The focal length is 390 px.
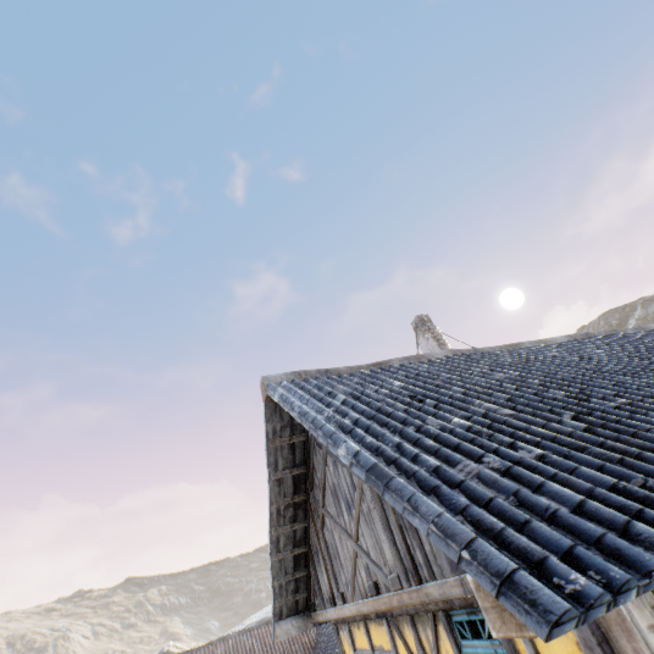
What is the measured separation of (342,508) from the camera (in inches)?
203

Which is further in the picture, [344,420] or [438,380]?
[438,380]

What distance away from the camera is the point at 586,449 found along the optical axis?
9.68 feet

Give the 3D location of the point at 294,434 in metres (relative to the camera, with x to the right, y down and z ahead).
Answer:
(-0.51, 1.71, 6.12)

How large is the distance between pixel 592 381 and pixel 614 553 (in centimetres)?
346

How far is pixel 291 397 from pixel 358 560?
213cm

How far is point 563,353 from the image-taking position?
673cm

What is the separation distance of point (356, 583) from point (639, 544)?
3.85 meters

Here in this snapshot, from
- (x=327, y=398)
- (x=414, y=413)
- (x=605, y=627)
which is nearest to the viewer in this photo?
(x=605, y=627)

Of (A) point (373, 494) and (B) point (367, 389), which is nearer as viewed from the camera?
(A) point (373, 494)

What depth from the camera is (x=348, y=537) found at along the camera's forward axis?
496cm

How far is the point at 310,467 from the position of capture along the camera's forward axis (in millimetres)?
6119

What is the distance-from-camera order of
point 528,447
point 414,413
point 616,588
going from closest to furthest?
point 616,588 < point 528,447 < point 414,413

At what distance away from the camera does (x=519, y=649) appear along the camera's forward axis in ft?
9.62

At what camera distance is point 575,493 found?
2.30 metres

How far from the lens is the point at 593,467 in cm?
271

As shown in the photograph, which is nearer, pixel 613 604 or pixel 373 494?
pixel 613 604

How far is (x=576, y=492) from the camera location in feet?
7.92

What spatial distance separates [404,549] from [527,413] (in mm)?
1730

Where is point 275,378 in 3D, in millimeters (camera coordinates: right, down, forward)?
(-778, 793, 5798)

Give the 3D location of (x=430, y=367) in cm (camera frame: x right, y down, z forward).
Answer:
(158, 65, 611)

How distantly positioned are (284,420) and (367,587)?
7.83 ft

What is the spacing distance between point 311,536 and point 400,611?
237cm
